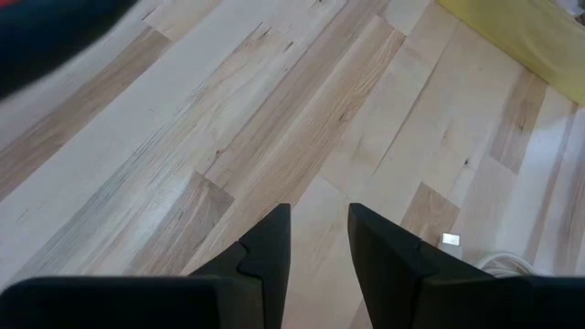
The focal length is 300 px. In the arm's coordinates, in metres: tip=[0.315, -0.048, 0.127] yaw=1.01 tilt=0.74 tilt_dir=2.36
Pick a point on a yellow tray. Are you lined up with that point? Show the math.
Yellow tray: pixel (526, 26)
Spot straight below the gripper: (274, 253)
Gap right in the image: about 0.274 m
Gap up in the image: about 0.246 m
Image right, in the arm's axes = (cos(yaw), sin(yaw)) = (cos(1.01), sin(1.01)) = (0.532, 0.847)
Image up, in the arm's axes = (-sin(yaw), cos(yaw)) = (-0.847, 0.532)
Move = gap right * image right + gap up * image up = 0.274 * (0.532, 0.847) + 0.246 * (-0.847, 0.532) = (-0.063, 0.363) m
Goal = tip + move = (0.315, -0.048) + (-0.063, 0.363) = (0.252, 0.315) m
Distance to move = sqrt((-0.063)^2 + 0.363^2) = 0.368 m
Lined up (within 0.02 m)? 0.368 >= 0.02, so no
